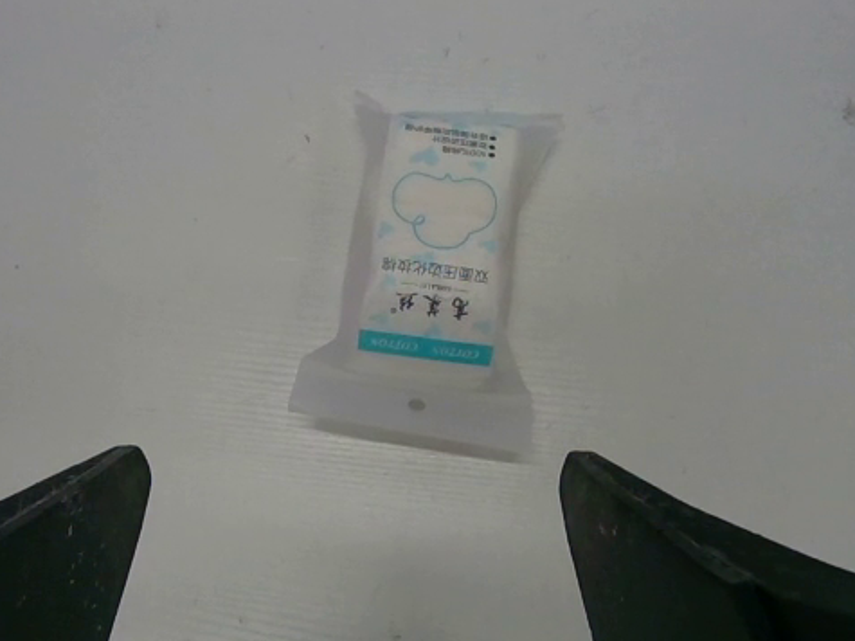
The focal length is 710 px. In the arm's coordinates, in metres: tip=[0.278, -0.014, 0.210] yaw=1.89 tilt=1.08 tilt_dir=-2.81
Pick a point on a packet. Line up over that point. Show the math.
Packet: pixel (416, 362)
Where the gripper would land: (382, 496)
Error right in the picture: about 0.016 m
Error up in the picture: about 0.059 m
Picture right, in the arm's axes = (cos(yaw), sin(yaw)) = (cos(1.89), sin(1.89)) = (-0.314, 0.949)
Picture up, in the arm's axes = (-sin(yaw), cos(yaw)) = (-0.949, -0.314)
Move = error right * picture right + error up * picture up = 0.016 * (-0.314, 0.949) + 0.059 * (-0.949, -0.314) = (-0.061, -0.003) m
Target = tip + move = (0.278, -0.014) + (-0.061, -0.003) = (0.217, -0.017) m
Length of the move = sqrt((-0.061)^2 + (-0.003)^2) = 0.061 m
Lined up already (within 0.02 m)? 0.061 >= 0.02, so no
